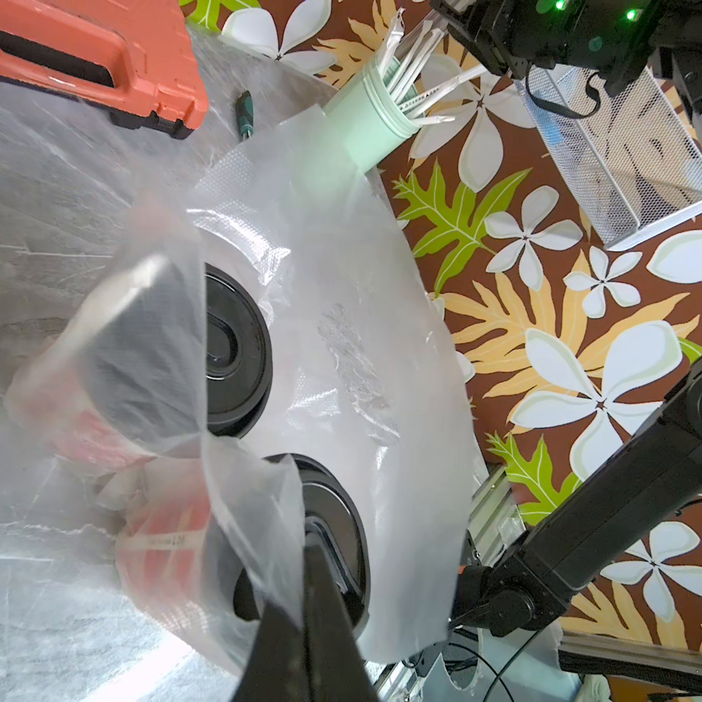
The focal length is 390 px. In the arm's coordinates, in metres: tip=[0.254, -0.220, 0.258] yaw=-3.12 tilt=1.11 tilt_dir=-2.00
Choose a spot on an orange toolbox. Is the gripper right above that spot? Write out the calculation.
Orange toolbox: pixel (109, 52)
Where the gripper would land: (52, 564)
Gap right in the image ≈ -0.064 m (measured parallel to the ground, though from here the point appears right of the landing spot)
Gap up in the image ≈ 0.381 m
Image right, in the arm's axes = (cos(yaw), sin(yaw)) = (cos(-3.12), sin(-3.12)) = (-1.000, -0.022)
Image up, in the arm's axes = (-sin(yaw), cos(yaw)) = (0.022, -1.000)
Move = gap right × image right + gap up × image up = -0.064 × (-1.000, -0.022) + 0.381 × (0.022, -1.000) = (0.072, -0.380) m
Goal = tip + move = (0.254, -0.220) + (0.072, -0.380) = (0.326, -0.600) m
Distance to move = √(0.072² + (-0.380)²) = 0.387 m
Lined up (within 0.02 m)? 0.387 ≥ 0.02, so no
